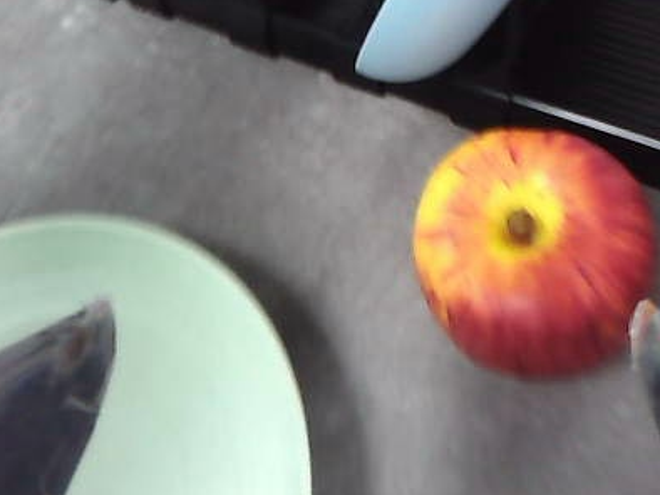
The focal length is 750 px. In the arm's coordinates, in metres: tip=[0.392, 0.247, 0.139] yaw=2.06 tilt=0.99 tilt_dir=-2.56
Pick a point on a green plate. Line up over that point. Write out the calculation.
Green plate: pixel (190, 489)
Where the gripper would land: (427, 487)
Error right in the image ≈ -0.076 m
Error up in the image ≈ 0.002 m
Image right, in the arm's axes = (cos(yaw), sin(yaw)) = (cos(2.06), sin(2.06)) = (-0.470, 0.883)
Image up, in the arm's axes = (-sin(yaw), cos(yaw)) = (-0.883, -0.470)
Move = error right · image right + error up · image up = -0.076 · (-0.470, 0.883) + 0.002 · (-0.883, -0.470) = (0.034, -0.068) m
Goal = tip + move = (0.392, 0.247) + (0.034, -0.068) = (0.426, 0.179) m
Length of the move = √(0.034² + (-0.068)²) = 0.076 m
Already lined up (within 0.02 m)? 0.076 ≥ 0.02, so no
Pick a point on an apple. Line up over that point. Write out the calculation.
Apple: pixel (536, 250)
Where the gripper would land: (427, 487)
Error right in the image ≈ 0.034 m
Error up in the image ≈ 0.043 m
Image right, in the arm's axes = (cos(yaw), sin(yaw)) = (cos(2.06), sin(2.06)) = (-0.470, 0.883)
Image up, in the arm's axes = (-sin(yaw), cos(yaw)) = (-0.883, -0.470)
Move = error right · image right + error up · image up = 0.034 · (-0.470, 0.883) + 0.043 · (-0.883, -0.470) = (-0.054, 0.010) m
Goal = tip + move = (0.392, 0.247) + (-0.054, 0.010) = (0.338, 0.257) m
Length of the move = √((-0.054)² + 0.010²) = 0.055 m
Already lined up (within 0.02 m)? 0.055 ≥ 0.02, so no
